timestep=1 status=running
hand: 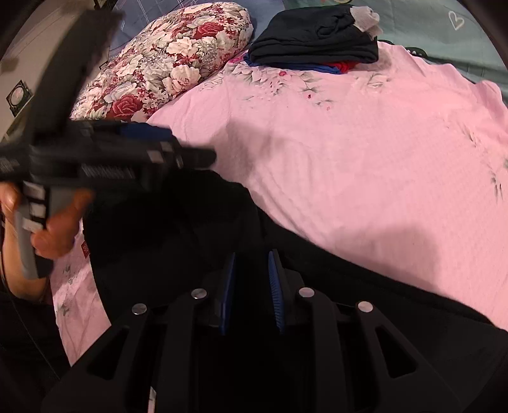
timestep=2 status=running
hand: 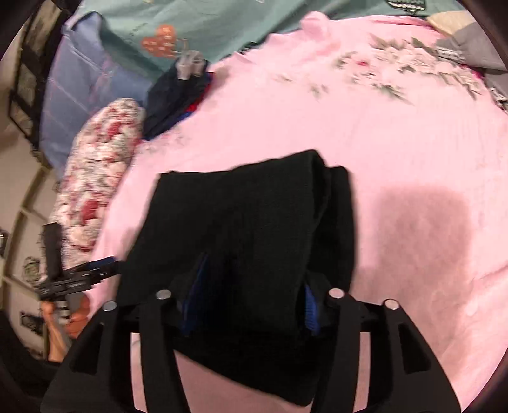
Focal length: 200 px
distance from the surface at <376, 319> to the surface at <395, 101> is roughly 23.4cm
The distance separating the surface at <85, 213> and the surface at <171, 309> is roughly 55.3cm.
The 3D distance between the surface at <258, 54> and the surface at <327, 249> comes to 47.5cm.
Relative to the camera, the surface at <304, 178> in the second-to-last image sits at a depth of 16.7cm.
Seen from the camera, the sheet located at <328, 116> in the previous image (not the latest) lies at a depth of 20.1cm.
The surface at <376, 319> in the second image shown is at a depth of 6.1cm.
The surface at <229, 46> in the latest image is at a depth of 43.2cm.
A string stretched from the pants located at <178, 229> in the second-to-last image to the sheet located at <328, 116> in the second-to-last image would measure 20.2cm.
